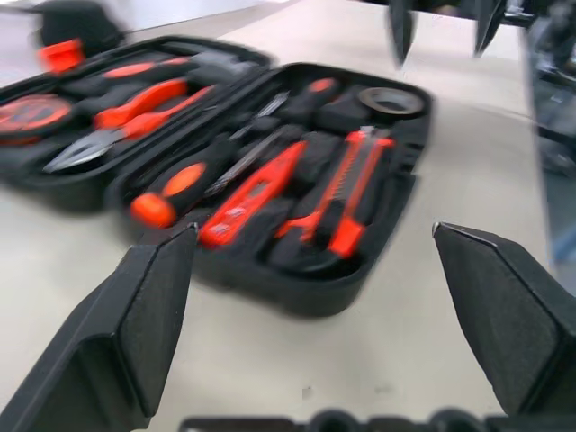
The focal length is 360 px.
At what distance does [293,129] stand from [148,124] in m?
0.097

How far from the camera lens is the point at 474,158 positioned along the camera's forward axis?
27.9 centimetres

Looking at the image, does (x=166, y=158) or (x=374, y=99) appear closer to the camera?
(x=166, y=158)

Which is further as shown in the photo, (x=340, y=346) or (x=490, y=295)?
(x=340, y=346)

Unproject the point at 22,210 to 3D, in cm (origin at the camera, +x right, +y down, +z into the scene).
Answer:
(-15.4, -0.5, 20.5)

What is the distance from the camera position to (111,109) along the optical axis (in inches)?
9.86

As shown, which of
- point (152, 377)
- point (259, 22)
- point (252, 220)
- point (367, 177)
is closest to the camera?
point (152, 377)

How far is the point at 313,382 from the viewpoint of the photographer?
0.140 metres

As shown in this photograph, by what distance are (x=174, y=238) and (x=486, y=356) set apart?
77 mm

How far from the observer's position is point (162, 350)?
75mm

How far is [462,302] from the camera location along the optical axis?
8.8 cm

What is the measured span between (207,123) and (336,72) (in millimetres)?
152

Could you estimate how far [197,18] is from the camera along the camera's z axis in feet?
1.825

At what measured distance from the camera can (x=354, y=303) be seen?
171 millimetres

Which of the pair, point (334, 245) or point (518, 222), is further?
point (518, 222)

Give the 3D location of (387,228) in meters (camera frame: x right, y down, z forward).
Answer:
(0.048, 0.005, 0.172)

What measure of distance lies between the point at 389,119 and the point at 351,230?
5.42 inches

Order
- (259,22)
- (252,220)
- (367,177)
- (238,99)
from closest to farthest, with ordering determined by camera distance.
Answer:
(252,220)
(367,177)
(238,99)
(259,22)

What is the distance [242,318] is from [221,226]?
4.4 centimetres

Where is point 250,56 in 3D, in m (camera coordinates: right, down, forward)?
(-0.037, -0.162, 0.352)

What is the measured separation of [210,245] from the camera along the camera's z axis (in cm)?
16.6

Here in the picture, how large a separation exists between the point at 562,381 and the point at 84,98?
314 millimetres

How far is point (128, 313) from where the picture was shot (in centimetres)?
6.2
